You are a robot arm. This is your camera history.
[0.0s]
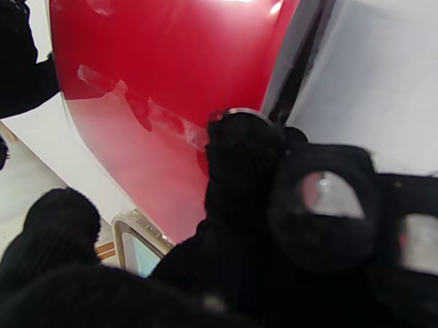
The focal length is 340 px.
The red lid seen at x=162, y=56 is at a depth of 13 cm.
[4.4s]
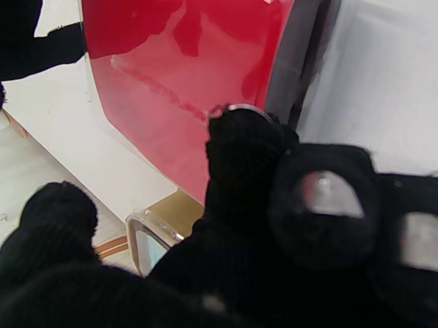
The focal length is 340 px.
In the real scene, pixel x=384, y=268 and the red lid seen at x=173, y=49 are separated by 13 cm, point to point.
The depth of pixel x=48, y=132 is 50 cm.
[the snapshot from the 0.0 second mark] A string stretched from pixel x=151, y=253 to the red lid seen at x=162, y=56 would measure 19 cm.
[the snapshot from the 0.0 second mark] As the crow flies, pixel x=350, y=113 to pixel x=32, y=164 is 67 cm.
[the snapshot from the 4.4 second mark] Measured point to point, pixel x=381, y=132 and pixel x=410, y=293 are 13 cm apart.
